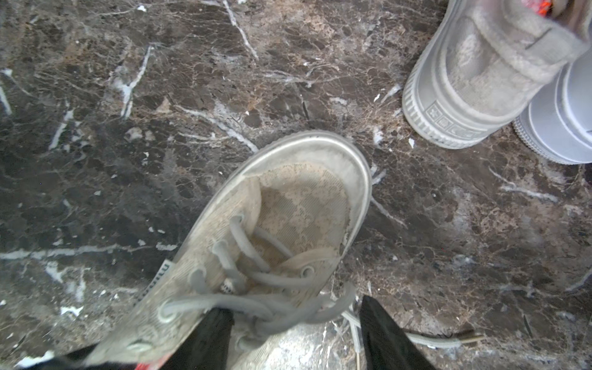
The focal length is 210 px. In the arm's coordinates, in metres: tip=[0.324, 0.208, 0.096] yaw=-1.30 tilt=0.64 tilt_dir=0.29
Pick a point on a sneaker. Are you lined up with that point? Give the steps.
Sneaker: pixel (498, 50)
Where the gripper would land if lowered straight down: (294, 308)
Offset right in the picture: about 0.118 m
Offset up in the picture: about 0.128 m
Picture right, in the arm's axes = (cos(yaw), sin(yaw)) = (cos(-1.30), sin(-1.30)) = (0.267, -0.964)
Picture up, in the arm's axes = (-sin(yaw), cos(yaw)) = (0.964, 0.267)
Move = offset right * picture right + offset up * picture up = 0.118 * (0.267, -0.964) + 0.128 * (0.964, 0.267) = (0.155, -0.080) m
New position = tip + move = (0.324, 0.208) + (0.155, -0.080) = (0.479, 0.128) m
Length of the move = sqrt(0.155^2 + (-0.080)^2) = 0.174 m
Lined up (within 0.02 m)? 0.174 >= 0.02, so no
